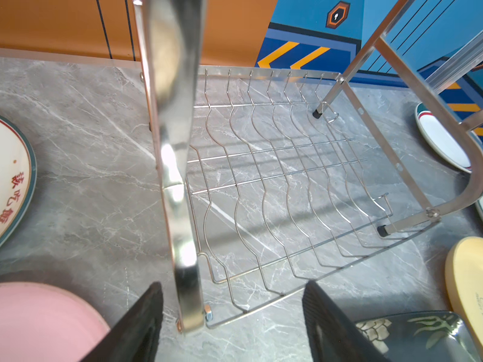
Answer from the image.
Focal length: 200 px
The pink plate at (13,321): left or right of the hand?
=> Left.
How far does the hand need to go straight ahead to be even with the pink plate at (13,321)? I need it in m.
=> Around 0.044 m.
